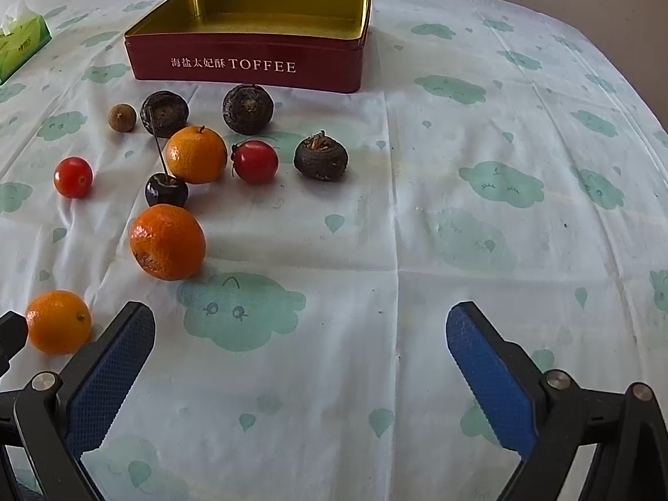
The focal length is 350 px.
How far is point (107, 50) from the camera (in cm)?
38.2
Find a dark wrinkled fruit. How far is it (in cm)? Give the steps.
Location: (246, 104)
Edge pixels: (223, 109), (273, 109)
Size in the image = 273 - 223 = 50 px
Physical size ≈ 3.7 cm
Distance = focal length * physical size / size in the image = 350 * 3.7 / 50 = 25.9 cm
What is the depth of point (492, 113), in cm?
28.4
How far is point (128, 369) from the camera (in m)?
0.083
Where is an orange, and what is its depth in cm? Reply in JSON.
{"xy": [166, 237], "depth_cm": 16.3}
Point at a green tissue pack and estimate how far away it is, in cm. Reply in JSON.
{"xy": [22, 34], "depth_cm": 37.9}
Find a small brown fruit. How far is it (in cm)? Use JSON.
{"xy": [121, 117], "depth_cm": 25.7}
